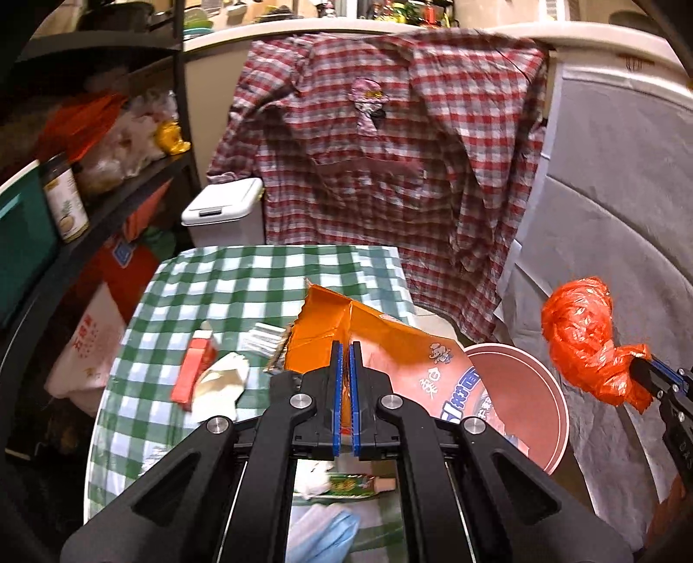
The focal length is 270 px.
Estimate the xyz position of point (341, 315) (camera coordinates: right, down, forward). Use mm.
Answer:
(-3, 17, 136)

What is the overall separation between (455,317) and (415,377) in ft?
2.025

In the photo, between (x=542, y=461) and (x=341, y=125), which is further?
(x=341, y=125)

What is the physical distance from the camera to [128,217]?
1.300 ft

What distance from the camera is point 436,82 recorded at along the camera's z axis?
0.410 metres

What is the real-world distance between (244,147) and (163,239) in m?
0.383

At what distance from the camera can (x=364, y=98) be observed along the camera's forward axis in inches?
21.24

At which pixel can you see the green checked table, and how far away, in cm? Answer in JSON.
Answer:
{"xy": [242, 277], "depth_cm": 43.6}

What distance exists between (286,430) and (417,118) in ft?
2.066

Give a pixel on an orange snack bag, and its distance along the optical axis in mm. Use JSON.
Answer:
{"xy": [390, 347], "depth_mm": 169}

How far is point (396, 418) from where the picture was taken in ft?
0.232

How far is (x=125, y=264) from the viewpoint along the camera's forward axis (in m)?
0.459

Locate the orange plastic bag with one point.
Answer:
(580, 329)

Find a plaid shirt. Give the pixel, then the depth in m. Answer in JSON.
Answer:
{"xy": [390, 152], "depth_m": 0.595}

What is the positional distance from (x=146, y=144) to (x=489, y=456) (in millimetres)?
884

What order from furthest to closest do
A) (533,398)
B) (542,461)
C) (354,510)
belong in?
(533,398)
(542,461)
(354,510)

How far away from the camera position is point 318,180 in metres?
0.752

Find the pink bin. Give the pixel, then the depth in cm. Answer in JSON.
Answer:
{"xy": [532, 390], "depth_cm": 35.2}

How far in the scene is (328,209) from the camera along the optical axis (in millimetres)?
808

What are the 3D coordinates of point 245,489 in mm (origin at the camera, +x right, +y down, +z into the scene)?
(-22, 45, 42)

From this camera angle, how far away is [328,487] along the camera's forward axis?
0.200 metres

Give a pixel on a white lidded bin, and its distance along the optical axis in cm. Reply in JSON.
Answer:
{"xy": [225, 208], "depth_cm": 57.9}

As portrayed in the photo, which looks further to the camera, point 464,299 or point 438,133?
point 464,299
